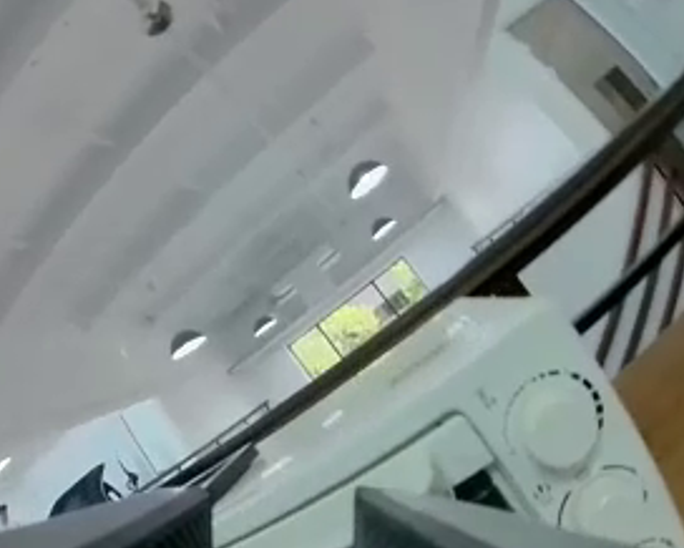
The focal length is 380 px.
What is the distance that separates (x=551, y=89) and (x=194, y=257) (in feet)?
15.34

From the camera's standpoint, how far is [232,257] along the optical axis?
565.1 cm

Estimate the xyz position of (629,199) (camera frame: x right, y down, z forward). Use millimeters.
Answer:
(1780, -470, 2110)

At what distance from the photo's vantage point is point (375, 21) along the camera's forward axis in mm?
3572

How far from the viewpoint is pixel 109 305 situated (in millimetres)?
4663

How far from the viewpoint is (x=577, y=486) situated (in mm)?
172

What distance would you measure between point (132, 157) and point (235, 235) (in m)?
2.22

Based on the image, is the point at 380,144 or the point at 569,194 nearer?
the point at 569,194

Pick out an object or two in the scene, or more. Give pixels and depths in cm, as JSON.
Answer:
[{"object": "knobs", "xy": [567, 423], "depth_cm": 16.9}]

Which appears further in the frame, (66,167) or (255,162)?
(255,162)

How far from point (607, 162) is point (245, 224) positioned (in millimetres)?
4979

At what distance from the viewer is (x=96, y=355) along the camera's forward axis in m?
4.86

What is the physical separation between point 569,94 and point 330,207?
151.22 inches

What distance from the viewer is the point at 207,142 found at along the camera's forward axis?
3.78 metres

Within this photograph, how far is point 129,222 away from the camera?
152.58 inches

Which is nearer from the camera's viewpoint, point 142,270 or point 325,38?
point 325,38

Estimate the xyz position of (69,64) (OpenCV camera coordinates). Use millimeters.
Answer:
(-1882, -1559, 2119)

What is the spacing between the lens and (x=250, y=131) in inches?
161.03
